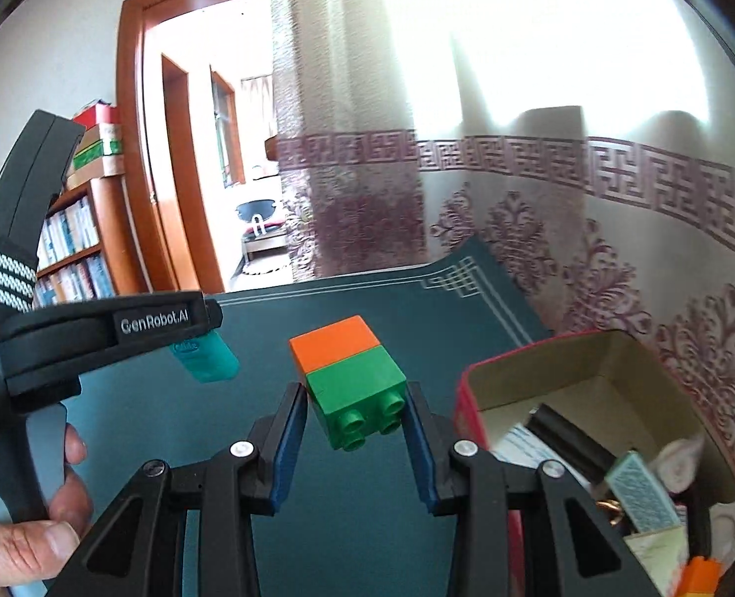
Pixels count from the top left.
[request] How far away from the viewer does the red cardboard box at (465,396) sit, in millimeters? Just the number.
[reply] 170
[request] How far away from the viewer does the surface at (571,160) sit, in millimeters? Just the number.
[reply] 224
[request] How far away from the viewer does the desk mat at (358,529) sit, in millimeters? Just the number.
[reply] 146
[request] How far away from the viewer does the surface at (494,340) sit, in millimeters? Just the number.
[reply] 298
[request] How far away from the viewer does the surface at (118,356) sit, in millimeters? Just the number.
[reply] 61
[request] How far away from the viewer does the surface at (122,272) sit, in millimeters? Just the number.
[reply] 929
